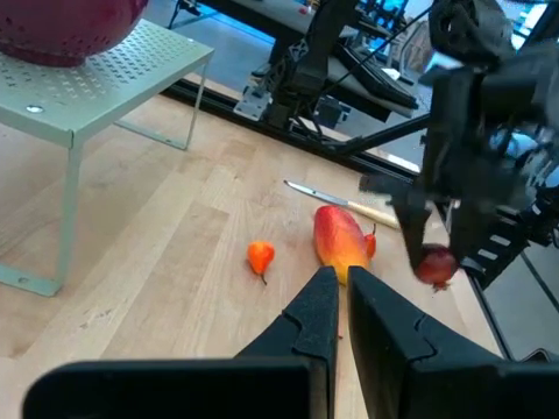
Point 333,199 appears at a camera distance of 61.0 centimeters.
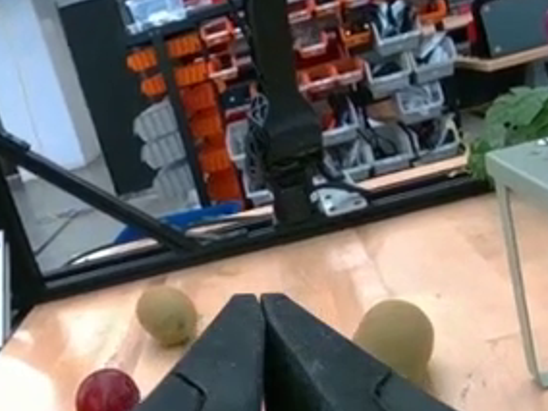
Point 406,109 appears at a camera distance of 236.5 centimeters.
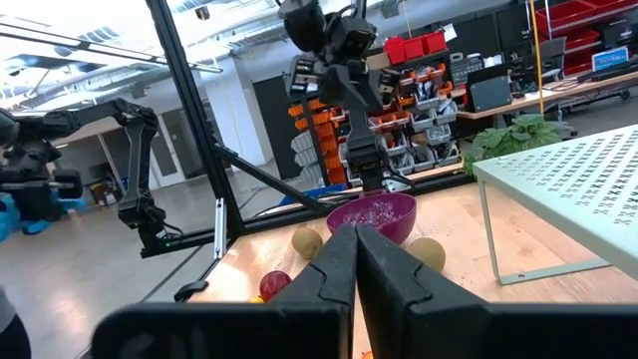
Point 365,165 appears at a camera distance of 74.8 centimeters.
